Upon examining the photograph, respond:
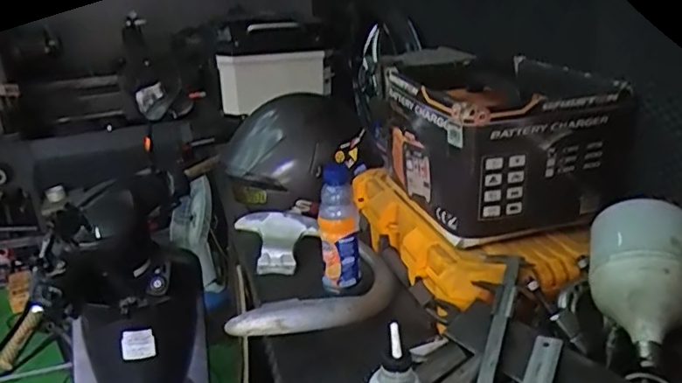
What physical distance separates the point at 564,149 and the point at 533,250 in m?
0.146

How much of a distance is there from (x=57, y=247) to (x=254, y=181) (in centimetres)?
44.8

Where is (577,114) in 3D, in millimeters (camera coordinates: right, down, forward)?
(321, -105, 801)

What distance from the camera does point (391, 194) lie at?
104.3 centimetres

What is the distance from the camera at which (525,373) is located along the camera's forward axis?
62.8cm

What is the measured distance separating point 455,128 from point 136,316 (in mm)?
1036

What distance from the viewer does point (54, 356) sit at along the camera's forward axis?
6.349 ft

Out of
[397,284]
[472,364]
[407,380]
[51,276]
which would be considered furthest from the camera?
[51,276]

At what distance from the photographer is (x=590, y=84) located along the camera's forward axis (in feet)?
2.947

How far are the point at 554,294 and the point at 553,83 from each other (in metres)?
0.346

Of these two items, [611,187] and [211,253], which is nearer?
[611,187]

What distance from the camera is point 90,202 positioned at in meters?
1.269

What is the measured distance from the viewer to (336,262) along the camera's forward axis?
0.943 metres

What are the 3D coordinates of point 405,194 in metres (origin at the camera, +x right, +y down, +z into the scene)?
(0.107, 0.005, 0.983)

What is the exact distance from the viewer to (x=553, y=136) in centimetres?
79.9

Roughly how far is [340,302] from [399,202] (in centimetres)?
23.5

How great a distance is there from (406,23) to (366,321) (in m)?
0.881

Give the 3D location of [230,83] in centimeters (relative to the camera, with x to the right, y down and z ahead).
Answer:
(-32.8, -32.0, 174.8)

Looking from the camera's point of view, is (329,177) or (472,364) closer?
(472,364)

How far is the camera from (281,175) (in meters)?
1.179

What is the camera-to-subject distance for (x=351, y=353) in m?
0.853

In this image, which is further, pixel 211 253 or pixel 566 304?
pixel 211 253

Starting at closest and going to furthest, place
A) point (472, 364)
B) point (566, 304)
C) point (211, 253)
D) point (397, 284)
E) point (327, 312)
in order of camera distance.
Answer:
point (472, 364) → point (566, 304) → point (327, 312) → point (397, 284) → point (211, 253)
